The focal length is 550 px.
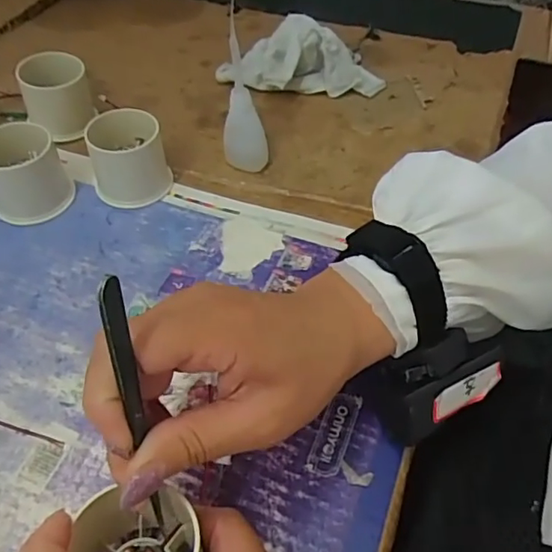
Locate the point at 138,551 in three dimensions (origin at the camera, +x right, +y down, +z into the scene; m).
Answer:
(-0.055, 0.110, 0.228)

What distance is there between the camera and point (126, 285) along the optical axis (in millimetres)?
354

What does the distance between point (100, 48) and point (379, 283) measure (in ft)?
1.374

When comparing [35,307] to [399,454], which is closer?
[399,454]

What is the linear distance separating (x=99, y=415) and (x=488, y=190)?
0.223 m

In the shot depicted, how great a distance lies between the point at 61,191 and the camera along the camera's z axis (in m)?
0.404

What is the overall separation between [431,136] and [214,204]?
0.632ft

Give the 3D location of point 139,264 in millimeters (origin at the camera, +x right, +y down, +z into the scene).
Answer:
(-90, -8, 364)

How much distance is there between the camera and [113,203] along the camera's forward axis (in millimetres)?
400

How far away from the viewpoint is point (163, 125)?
466 mm

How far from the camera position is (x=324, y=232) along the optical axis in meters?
0.380

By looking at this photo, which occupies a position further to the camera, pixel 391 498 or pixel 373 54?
pixel 373 54

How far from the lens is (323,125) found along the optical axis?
0.466 meters

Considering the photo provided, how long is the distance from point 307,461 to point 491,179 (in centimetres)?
17.8

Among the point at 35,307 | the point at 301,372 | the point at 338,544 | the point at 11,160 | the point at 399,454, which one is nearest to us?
the point at 301,372

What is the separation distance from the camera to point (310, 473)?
27.5 cm

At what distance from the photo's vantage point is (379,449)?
0.283 m

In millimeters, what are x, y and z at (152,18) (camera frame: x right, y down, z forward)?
(-137, -288, 601)

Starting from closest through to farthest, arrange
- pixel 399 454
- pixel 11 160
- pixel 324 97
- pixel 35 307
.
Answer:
pixel 399 454, pixel 35 307, pixel 11 160, pixel 324 97

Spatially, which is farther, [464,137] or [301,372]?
[464,137]

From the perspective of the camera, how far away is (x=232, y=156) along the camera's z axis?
16.50 inches

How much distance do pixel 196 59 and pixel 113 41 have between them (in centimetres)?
9.0

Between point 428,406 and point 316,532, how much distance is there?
0.255 feet
